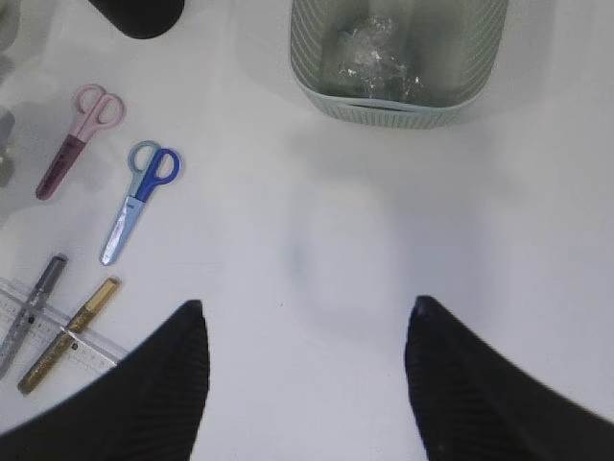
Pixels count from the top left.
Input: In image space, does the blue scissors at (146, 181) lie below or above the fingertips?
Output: The blue scissors at (146, 181) appears above the fingertips in the frame.
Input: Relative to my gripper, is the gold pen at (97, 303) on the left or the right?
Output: Left, no doubt.
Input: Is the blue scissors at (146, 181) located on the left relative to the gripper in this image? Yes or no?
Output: Yes.
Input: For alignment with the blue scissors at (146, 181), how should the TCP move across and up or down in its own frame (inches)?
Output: It's 5.6 inches to the left and 3.3 inches down.
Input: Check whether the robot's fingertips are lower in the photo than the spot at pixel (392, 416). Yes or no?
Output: No.
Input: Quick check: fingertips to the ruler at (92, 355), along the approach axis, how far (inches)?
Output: Looks like 9.6 inches.
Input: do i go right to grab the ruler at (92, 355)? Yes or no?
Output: No.
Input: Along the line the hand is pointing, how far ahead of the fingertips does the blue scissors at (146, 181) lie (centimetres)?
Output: It's 32.0 centimetres.
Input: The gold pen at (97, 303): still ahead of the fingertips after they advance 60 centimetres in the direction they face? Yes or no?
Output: No.
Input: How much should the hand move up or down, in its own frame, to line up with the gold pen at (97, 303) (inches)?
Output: The up/down move of the end effector in its own frame that lines it up with the gold pen at (97, 303) is 7.1 inches down.
